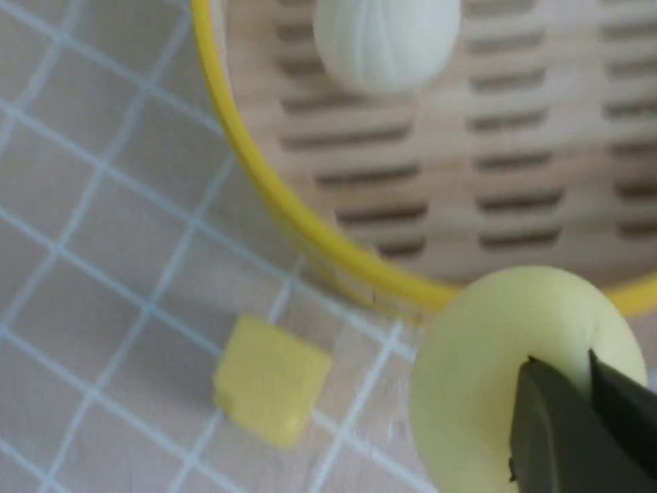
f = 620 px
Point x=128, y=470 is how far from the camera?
26.7 centimeters
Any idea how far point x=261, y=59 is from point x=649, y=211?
16.1 centimeters
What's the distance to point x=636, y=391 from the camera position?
9.1 centimeters
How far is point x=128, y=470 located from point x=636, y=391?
23.3 centimeters
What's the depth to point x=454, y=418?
11.2 centimeters
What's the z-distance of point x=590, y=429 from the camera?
8.4 centimeters
